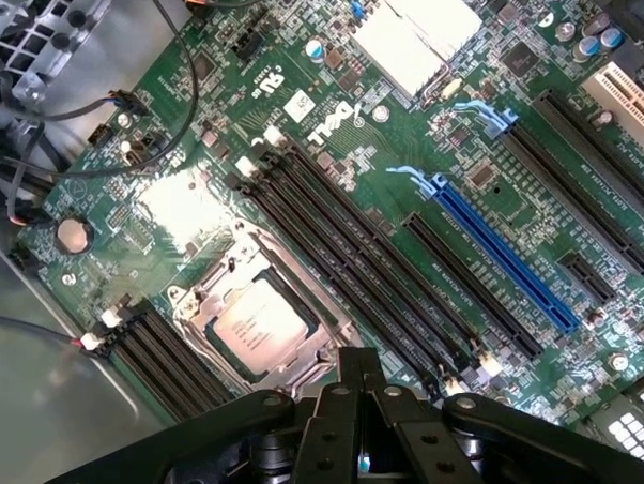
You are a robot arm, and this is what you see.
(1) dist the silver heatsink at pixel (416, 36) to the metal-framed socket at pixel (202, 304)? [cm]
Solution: approx. 17.3 cm
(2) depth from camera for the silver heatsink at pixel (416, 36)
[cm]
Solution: approx. 19.1 cm
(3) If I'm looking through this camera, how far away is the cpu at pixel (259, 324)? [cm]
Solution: approx. 22.4 cm
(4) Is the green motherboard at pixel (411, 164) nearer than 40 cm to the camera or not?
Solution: yes
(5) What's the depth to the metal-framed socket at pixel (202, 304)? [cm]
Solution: approx. 23.1 cm
